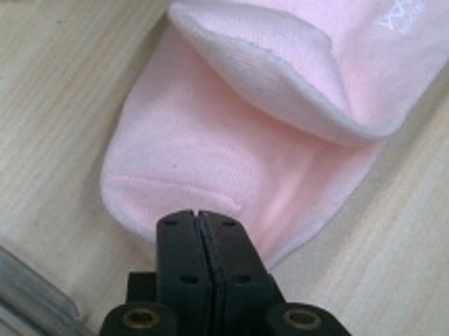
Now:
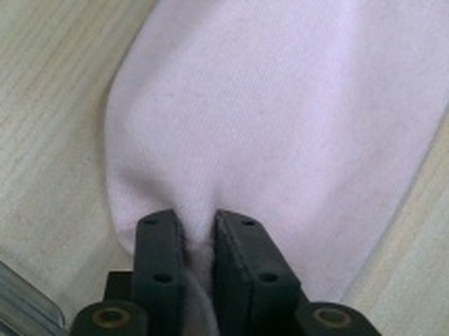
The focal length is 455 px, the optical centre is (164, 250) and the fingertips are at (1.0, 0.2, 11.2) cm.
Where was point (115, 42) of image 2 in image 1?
[120, 76]
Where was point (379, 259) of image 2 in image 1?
[351, 259]
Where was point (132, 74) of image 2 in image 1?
[137, 102]
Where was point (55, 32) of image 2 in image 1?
[69, 67]
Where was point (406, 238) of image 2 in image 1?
[376, 241]
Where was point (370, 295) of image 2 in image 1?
[346, 291]
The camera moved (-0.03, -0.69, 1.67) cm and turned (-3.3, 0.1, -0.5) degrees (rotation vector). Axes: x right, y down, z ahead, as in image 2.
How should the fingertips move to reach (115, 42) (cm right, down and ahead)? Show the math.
In image 1: (120, 76)
Lens distortion: small
Without the rotation = (120, 76) rotated by (3.3, -0.1, 0.5) degrees = (120, 45)
Disparity in x = 120 - 115 = 5 px, too small to triangulate
Depth by eye ≈ 11.7 cm
Right of the camera = (x - centre x) · depth / focal length = (115 - 164) · 11.7 / 455 = -1.3 cm
Down from the camera = (y - centre y) · depth / focal length = (42 - 250) · 11.7 / 455 = -5.3 cm
Offset = (right, down, depth) - fingertips = (-1.3, -5.3, 11.7) - (1.0, 0.2, 11.2) = (-2.3, -5.5, 0.5) cm
Between the fingers? no
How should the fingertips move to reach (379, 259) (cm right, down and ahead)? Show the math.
In image 1: (351, 259)
Lens distortion: small
Without the rotation = (351, 259) rotated by (3.3, -0.1, 0.5) degrees = (350, 234)
Disparity in x = 350 - 379 = -29 px
Pixels from centre = 350 - 164 = 186 px
Depth = (focal length · move right - pixels from centre · move ahead) / disparity = (455 · (-0.03) - 186 · 1.67) / (-29) = (-13.65 - 310.62) / (-29) = -324.27 / (-29) = 11.2 cm
Right of the camera = (x - centre x) · depth / focal length = (379 - 164) · 11.2 / 455 = 5.3 cm
Down from the camera = (y - centre y) · depth / focal length = (259 - 250) · 11.2 / 455 = 0.2 cm
Offset = (right, down, depth) - fingertips = (5.3, 0.2, 11.2) - (1.0, 0.2, 11.2) = (4.3, 0.0, 0.0) cm
Between the fingers? maybe
